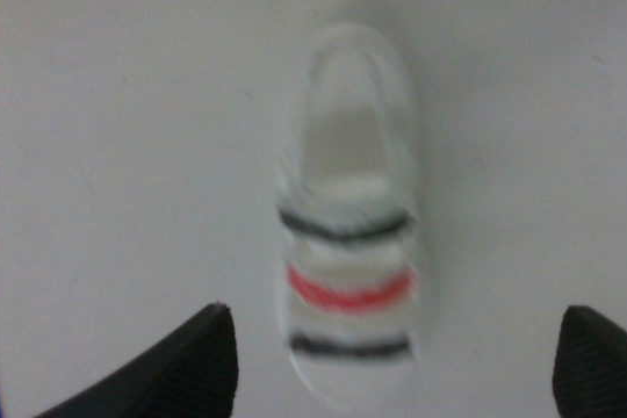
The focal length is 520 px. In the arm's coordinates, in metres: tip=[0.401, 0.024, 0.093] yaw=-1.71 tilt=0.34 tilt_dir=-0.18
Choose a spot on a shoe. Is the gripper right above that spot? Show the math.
Shoe: pixel (351, 352)
Going straight down, the gripper lands at: (379, 298)
Error right in the picture ≈ -0.011 m
Error up in the picture ≈ -0.019 m
Picture right, in the arm's axes = (cos(yaw), sin(yaw)) = (cos(-1.71), sin(-1.71)) = (-0.139, -0.990)
Picture up, in the arm's axes = (-sin(yaw), cos(yaw)) = (0.990, -0.139)
Move = error right * picture right + error up * picture up = -0.011 * (-0.139, -0.990) + (-0.019) * (0.990, -0.139) = (-0.017, 0.014) m
New position = tip + move = (0.401, 0.024) + (-0.017, 0.014) = (0.384, 0.038) m
Length of the move = sqrt((-0.017)^2 + 0.014^2) = 0.022 m
Lined up (within 0.02 m)? 0.022 >= 0.02, so no
